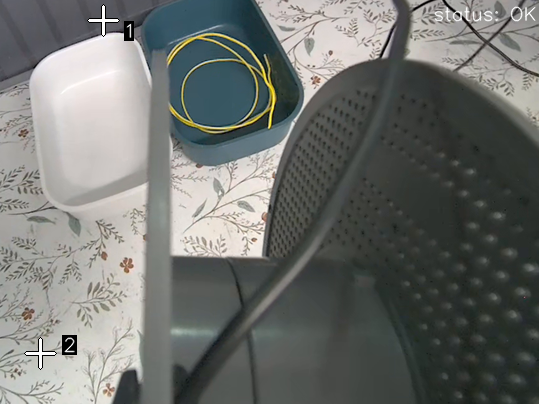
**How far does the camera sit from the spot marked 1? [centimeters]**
61.7

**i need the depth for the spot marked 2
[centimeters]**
43.6

